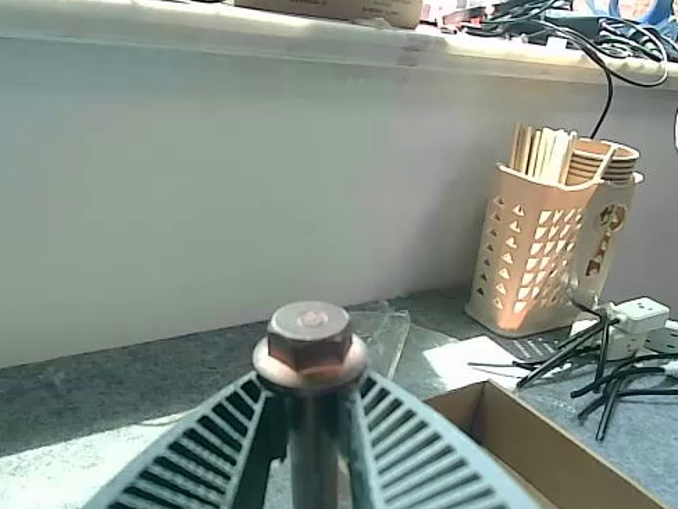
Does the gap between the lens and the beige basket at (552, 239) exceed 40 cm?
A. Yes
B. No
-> A
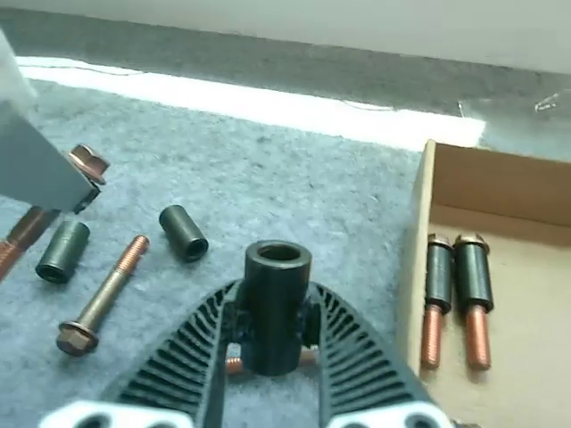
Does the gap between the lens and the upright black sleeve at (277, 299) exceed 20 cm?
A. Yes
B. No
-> B
